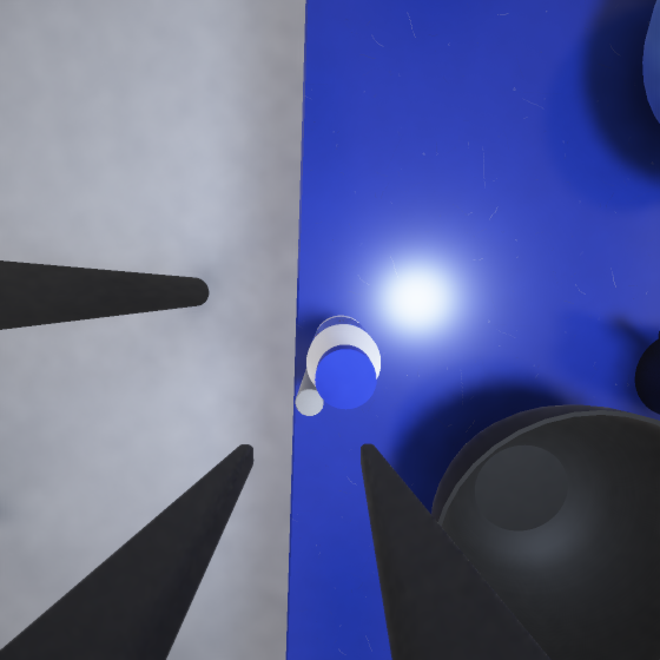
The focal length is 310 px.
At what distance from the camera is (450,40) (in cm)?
23.4

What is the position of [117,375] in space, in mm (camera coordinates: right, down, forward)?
(-695, 148, 1027)

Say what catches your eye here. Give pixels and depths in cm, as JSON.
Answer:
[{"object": "cylinder", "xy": [308, 397], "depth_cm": 19.5}, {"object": "bowl", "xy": [565, 526], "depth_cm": 27.6}, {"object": "bottle", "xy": [344, 363], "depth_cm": 15.2}]

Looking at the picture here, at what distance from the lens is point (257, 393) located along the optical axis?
1029 millimetres

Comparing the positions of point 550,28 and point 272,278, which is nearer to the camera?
point 550,28

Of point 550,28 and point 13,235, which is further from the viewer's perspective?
point 13,235

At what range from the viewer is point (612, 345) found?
0.26 metres

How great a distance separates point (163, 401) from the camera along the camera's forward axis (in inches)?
40.82

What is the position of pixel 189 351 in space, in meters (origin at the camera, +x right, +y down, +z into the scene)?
(-0.454, 0.070, 1.015)

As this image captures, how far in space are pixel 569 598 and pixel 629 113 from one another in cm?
38.4

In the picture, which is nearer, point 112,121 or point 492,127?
point 492,127

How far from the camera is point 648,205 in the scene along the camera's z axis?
0.25 meters

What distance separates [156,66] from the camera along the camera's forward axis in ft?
2.98

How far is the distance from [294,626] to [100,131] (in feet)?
4.12

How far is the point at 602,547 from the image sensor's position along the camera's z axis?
261 mm

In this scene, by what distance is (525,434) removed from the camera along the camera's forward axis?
0.870 ft

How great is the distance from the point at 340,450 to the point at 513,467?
0.493 ft

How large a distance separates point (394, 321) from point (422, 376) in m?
0.05
